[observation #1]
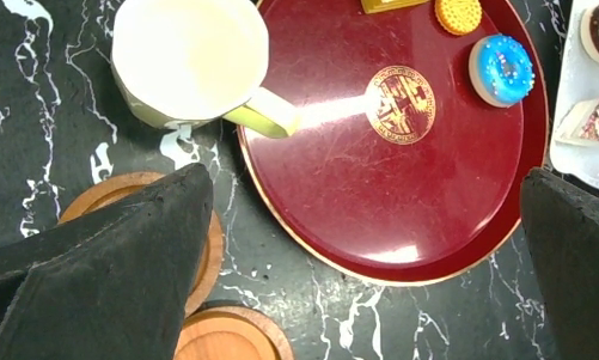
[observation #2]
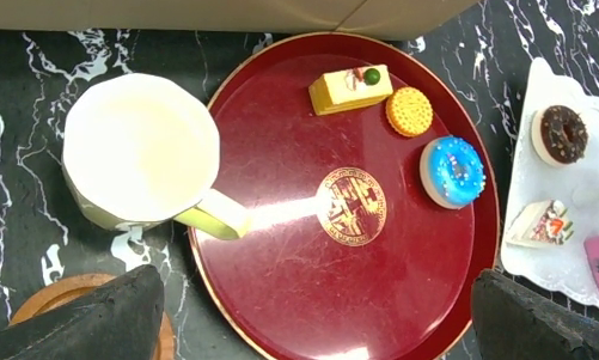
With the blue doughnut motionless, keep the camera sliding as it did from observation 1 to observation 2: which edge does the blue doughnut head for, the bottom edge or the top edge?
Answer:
the bottom edge
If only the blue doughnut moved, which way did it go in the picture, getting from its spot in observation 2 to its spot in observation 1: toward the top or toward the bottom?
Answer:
toward the top
